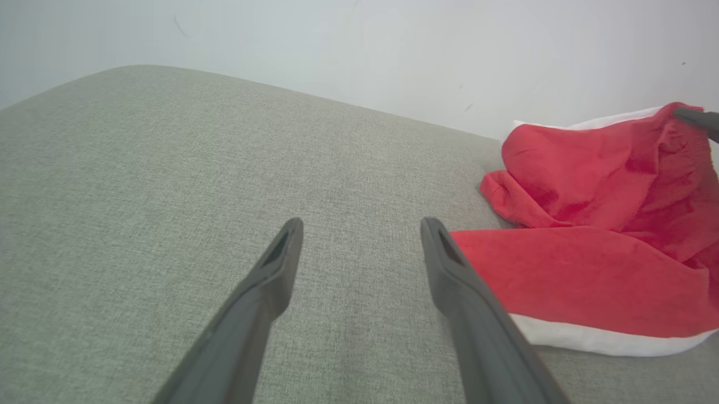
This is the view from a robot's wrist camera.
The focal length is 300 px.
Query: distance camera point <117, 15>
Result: around 53.7 cm
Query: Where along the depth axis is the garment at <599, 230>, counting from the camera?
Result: around 21.2 cm
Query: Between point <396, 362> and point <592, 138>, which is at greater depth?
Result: point <592, 138>
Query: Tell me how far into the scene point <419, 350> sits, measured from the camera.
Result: around 16.6 cm
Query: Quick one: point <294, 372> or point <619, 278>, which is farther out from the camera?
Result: point <619, 278>
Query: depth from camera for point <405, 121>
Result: around 43.2 cm
